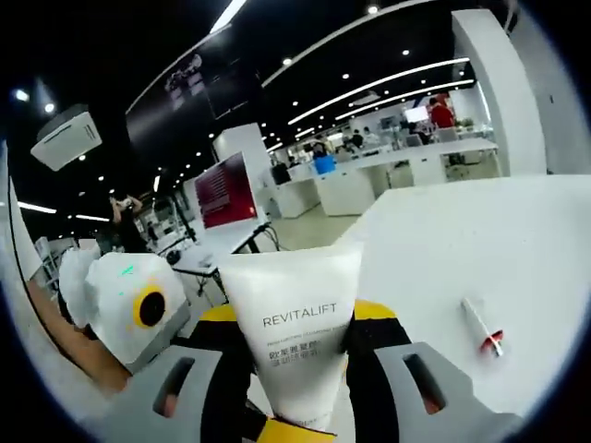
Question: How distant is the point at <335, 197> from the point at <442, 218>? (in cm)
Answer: Approx. 250 cm.

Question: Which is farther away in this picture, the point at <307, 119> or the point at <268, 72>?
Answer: The point at <307, 119>.

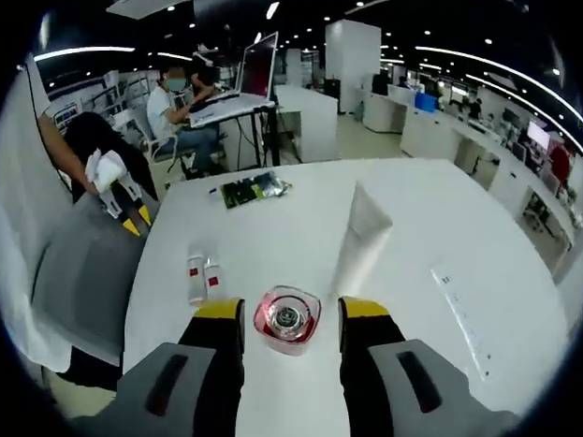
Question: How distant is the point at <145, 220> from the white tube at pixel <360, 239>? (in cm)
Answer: Approx. 42 cm.

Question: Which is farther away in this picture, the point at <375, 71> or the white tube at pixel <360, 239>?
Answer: The point at <375, 71>.

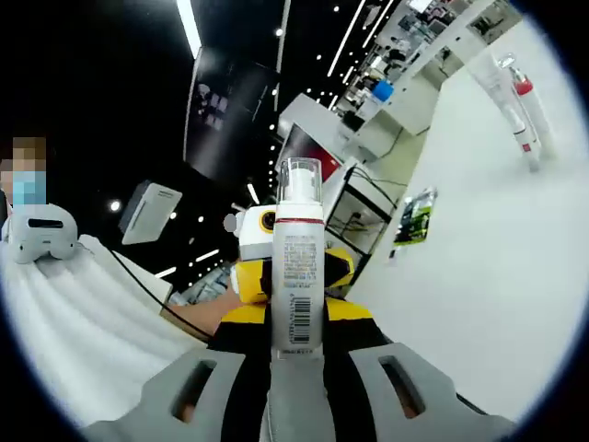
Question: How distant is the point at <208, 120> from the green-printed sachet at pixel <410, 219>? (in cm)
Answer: Approx. 77 cm.

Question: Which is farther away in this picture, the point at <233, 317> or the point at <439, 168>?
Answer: The point at <439, 168>.

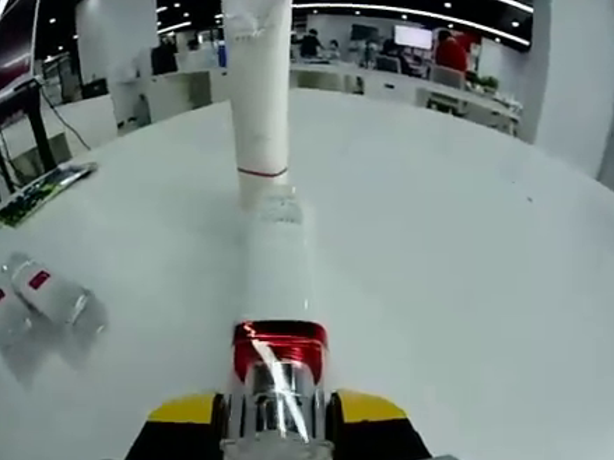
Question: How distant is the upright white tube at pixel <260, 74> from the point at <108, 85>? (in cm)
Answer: Approx. 441 cm.

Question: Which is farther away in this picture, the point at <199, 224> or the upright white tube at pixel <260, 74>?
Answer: The point at <199, 224>.

